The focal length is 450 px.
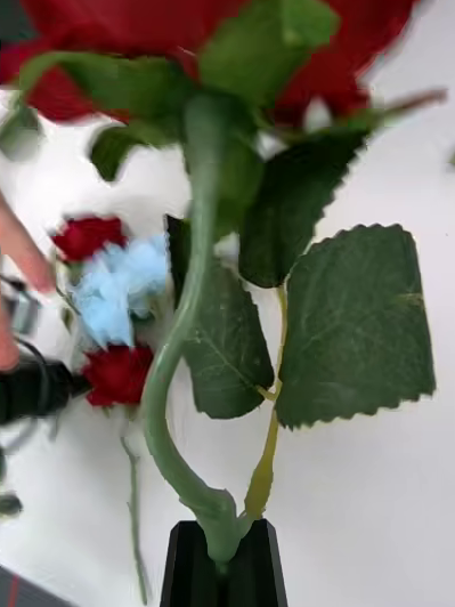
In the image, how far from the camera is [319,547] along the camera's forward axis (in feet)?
1.40

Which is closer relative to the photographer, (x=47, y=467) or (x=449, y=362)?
(x=449, y=362)

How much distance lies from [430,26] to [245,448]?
445 mm

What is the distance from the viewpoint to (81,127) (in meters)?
0.62

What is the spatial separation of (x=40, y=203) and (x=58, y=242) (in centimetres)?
16.2

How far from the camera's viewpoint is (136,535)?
52.2 centimetres

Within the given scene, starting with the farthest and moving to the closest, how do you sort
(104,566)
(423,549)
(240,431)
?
(104,566), (240,431), (423,549)

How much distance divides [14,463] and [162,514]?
0.857ft

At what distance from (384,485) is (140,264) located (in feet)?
1.00

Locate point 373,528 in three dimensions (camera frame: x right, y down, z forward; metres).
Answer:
(0.133, 0.206, 0.406)

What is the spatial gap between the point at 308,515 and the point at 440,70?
1.427ft

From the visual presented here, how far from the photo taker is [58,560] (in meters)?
0.58

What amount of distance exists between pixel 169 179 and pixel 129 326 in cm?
20.9

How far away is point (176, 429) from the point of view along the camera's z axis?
1.668 ft

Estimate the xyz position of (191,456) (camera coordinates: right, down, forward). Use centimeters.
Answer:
(-4.1, 17.2, 49.7)

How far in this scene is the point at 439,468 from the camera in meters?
0.39

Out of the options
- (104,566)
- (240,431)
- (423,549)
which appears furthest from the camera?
(104,566)

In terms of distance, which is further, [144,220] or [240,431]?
[144,220]

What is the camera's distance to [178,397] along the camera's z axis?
1.673 ft

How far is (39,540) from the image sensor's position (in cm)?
59.5

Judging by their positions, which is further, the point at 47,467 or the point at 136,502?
the point at 47,467

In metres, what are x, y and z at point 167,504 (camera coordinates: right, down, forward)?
(-0.069, 0.231, 0.506)

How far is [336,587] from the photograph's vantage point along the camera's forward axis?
41.7cm
